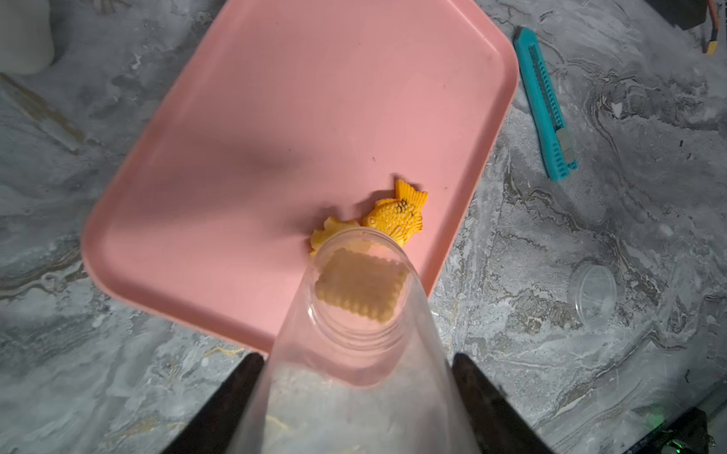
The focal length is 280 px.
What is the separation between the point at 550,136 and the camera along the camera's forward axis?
0.897ft

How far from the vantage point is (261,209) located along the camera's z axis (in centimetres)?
18.6

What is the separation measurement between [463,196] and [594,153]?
0.651ft

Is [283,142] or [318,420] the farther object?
[283,142]

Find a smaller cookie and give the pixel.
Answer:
(328,231)

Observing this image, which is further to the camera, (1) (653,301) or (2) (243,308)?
(1) (653,301)

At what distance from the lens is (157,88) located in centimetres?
16.3

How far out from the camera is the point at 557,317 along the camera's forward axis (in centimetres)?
30.3

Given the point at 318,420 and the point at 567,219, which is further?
the point at 567,219

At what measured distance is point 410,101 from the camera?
225 mm

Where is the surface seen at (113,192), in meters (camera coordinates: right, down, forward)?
(-0.141, -0.018, 0.155)

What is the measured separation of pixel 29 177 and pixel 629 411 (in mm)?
597

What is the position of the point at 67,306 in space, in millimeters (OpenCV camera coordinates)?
(-165, 42, 155)

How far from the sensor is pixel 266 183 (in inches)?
7.33

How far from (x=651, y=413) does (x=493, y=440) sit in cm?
49.1

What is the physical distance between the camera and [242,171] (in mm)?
181

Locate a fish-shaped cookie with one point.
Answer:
(397,219)

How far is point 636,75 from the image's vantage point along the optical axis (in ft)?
1.124

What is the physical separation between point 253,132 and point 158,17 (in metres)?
0.081
